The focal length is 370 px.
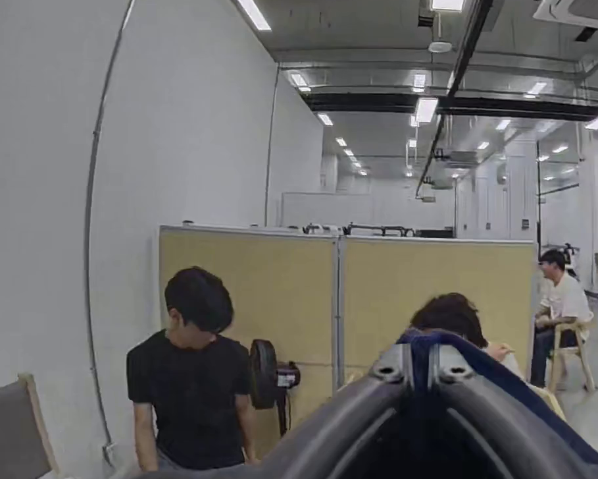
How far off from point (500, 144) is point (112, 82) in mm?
6475

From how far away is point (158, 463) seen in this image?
4.060 feet

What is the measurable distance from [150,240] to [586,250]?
283.46 inches

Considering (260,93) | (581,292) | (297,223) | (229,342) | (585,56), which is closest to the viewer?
(229,342)

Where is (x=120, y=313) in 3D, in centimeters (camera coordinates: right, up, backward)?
(-92.6, -38.3, -180.6)

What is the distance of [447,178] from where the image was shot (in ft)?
20.52

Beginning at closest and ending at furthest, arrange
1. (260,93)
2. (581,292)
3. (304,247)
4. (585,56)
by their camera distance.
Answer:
(304,247) → (581,292) → (260,93) → (585,56)

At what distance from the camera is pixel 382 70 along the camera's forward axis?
20.286ft

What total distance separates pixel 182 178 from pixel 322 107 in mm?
4669

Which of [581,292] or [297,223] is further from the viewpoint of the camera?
[297,223]

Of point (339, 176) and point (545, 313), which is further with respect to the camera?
point (339, 176)

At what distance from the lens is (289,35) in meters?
6.70

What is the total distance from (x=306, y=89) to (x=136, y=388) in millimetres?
6302

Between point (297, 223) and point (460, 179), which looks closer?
point (297, 223)

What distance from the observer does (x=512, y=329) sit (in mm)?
1584

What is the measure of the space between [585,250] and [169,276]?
23.268 feet

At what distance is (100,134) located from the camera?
5.290 feet

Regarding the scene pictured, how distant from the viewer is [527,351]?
1.55 metres

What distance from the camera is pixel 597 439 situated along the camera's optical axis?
1760 mm

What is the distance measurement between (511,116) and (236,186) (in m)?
5.20

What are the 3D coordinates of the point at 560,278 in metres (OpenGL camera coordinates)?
(2.192, -0.406, -2.645)

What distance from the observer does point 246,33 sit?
2944mm

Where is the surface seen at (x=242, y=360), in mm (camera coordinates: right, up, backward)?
(-229, -448, -1389)
